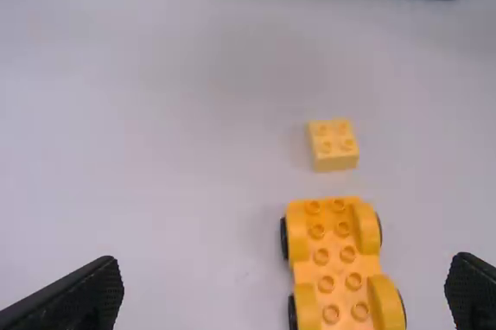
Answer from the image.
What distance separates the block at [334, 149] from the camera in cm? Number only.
25.1

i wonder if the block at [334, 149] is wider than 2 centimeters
yes

